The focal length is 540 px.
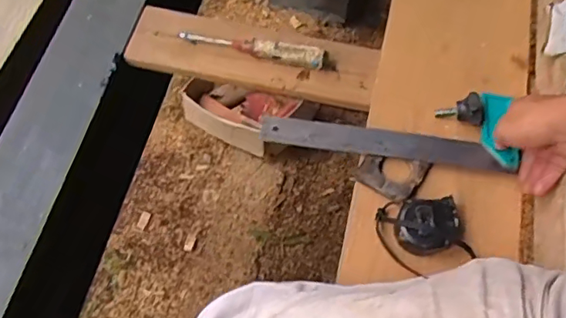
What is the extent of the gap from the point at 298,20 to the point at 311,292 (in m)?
1.529

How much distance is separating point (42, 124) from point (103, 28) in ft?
0.539

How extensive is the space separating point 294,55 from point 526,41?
0.312 metres

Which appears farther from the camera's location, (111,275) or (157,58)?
(111,275)

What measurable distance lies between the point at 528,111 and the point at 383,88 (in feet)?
0.683

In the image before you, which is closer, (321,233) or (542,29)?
(542,29)

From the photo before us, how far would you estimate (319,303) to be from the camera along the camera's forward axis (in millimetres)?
473

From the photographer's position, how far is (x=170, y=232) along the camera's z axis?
1.595m

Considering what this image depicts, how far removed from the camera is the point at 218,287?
1476mm

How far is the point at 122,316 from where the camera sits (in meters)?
1.485

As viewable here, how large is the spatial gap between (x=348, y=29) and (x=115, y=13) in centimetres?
129.8

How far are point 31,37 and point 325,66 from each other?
435 millimetres

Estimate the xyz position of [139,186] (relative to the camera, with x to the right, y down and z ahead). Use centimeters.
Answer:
(-44.6, 8.6, 166.9)

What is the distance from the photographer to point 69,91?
685 mm

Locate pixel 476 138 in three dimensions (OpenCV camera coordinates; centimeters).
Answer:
(23.3, -2.5, 64.3)

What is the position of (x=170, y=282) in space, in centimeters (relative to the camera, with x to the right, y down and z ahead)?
(-31.8, 35.0, 151.7)

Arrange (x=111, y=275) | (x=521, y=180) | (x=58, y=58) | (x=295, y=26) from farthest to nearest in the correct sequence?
(x=295, y=26), (x=111, y=275), (x=58, y=58), (x=521, y=180)

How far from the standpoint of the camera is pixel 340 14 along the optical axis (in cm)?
190.7

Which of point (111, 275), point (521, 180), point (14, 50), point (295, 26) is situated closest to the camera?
point (521, 180)

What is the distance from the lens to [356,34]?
1.941 metres

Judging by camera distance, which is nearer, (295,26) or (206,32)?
(206,32)

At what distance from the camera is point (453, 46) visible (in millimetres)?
724

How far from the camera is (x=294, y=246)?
1.550m
